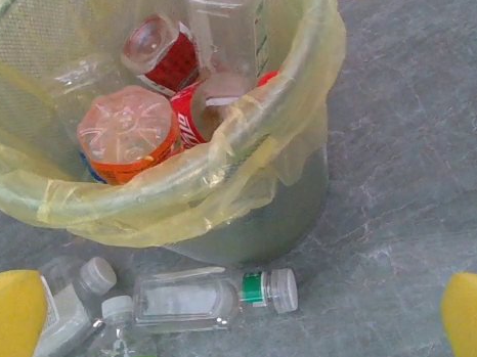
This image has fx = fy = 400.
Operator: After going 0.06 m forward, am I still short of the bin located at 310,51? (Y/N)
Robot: Y.
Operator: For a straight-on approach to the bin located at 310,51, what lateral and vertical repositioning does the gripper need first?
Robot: Right: 0.035 m, up: 0.023 m.
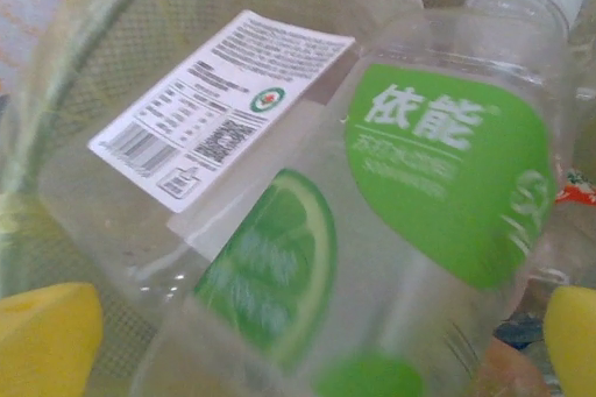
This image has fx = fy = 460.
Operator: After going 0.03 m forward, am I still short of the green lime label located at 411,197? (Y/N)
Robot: N.
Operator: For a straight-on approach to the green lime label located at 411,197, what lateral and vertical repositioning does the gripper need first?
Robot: Right: 0.018 m, up: 0.019 m.
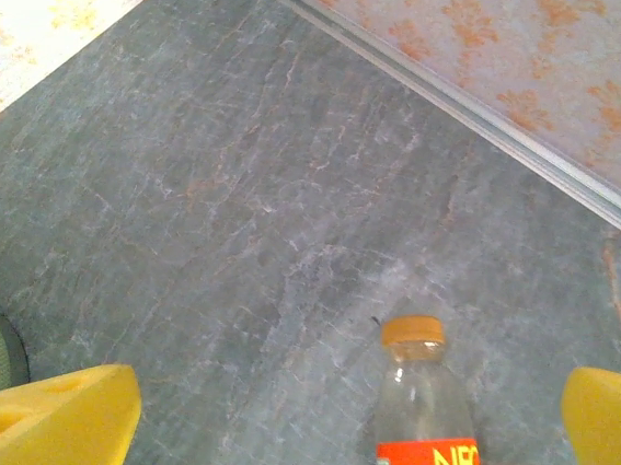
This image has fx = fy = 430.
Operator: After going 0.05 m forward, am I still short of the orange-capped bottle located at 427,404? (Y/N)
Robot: Y.
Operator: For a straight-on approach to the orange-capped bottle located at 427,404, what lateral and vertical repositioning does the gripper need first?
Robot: Right: 0.045 m, down: 0.128 m.
